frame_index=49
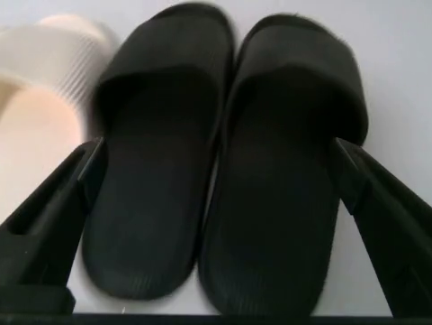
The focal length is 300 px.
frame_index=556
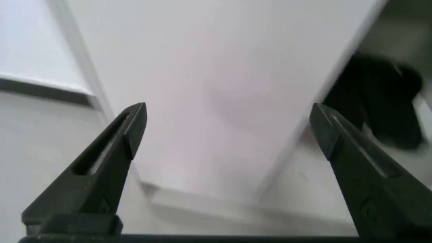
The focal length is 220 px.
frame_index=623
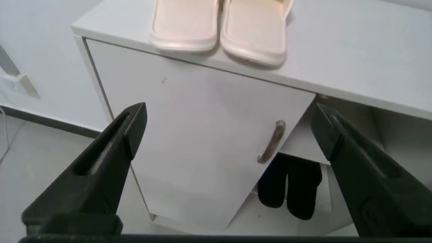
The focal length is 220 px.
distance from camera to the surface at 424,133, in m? 0.341 m.
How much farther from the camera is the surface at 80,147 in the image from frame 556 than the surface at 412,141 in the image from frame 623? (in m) 0.253 m.
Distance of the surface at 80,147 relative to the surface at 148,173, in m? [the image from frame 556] 0.266 m.
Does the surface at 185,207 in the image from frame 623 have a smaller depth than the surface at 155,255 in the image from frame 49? No.
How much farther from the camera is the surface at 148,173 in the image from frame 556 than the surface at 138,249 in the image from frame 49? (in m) 0.286 m.
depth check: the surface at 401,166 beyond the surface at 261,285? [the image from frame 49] Yes.
